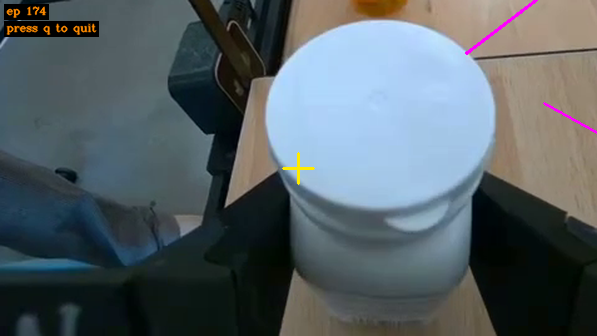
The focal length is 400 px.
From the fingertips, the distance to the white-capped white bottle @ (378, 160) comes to 2 inches.
